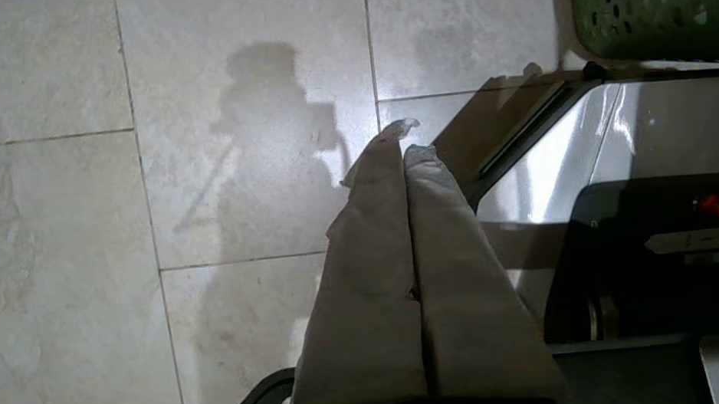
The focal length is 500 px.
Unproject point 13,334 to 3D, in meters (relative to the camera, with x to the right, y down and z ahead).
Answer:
(-0.524, 0.200, 0.745)

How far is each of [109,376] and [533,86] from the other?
767 millimetres

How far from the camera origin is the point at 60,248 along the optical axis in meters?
0.721

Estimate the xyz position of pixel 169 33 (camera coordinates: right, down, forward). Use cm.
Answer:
(-26.3, -23.3, 67.1)

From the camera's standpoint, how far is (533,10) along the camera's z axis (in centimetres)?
68.7

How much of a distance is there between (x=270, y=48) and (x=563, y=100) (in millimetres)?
402

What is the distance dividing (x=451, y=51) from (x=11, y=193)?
66.4cm

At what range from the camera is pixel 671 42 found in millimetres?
480

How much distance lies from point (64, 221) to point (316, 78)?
422mm

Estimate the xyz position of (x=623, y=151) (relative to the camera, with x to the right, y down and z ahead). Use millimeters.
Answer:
(247, -48, 462)

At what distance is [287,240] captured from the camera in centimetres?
72.6

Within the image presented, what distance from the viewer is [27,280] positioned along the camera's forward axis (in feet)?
2.392

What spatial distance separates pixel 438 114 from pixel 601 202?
29.1 cm

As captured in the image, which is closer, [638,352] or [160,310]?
[638,352]

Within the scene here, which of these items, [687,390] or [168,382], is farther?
[168,382]

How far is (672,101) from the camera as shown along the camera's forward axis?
45.3cm

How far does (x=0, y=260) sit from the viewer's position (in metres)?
0.723

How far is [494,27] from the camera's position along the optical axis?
2.261 ft

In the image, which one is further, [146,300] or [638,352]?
[146,300]

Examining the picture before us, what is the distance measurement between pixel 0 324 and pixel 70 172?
0.263m

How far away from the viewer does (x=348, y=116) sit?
70.1cm
